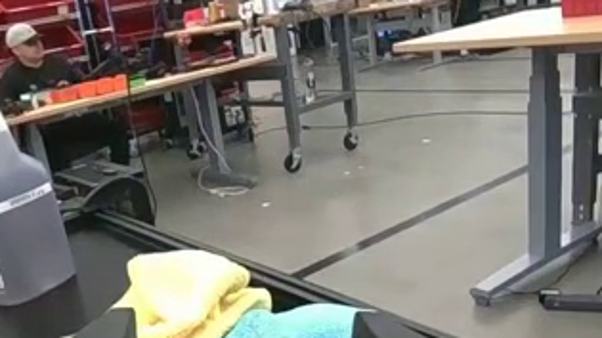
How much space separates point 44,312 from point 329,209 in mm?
2816

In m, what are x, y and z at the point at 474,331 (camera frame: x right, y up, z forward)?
(0.556, -0.535, 2.103)

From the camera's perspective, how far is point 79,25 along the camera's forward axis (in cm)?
471.1

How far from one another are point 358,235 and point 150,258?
256.3 centimetres

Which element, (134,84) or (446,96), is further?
(446,96)

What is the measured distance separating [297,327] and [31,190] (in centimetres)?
32.8

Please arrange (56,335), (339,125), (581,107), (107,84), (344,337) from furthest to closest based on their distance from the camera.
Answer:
(339,125) → (107,84) → (581,107) → (56,335) → (344,337)

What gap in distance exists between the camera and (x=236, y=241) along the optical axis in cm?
303.4

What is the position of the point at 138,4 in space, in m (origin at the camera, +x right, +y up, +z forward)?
(-1.312, 1.316, 4.934)

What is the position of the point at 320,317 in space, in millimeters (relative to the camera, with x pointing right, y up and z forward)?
(10, -91, 376)

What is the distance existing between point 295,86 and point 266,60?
25.9 centimetres

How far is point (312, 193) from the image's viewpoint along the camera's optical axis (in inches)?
142.31

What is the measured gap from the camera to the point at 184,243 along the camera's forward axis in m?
0.63

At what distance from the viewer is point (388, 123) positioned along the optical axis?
5.03 metres

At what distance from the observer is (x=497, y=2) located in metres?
5.51

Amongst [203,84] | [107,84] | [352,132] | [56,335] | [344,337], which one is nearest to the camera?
[344,337]

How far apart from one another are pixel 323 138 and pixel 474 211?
1.90 metres

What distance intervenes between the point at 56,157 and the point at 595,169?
258.2cm

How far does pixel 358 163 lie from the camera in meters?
4.09

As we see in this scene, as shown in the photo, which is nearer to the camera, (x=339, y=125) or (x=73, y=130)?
(x=73, y=130)

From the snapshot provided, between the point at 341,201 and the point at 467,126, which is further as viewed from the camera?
the point at 467,126

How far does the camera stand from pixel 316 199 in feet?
11.48

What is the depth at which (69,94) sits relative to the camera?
313.5 cm
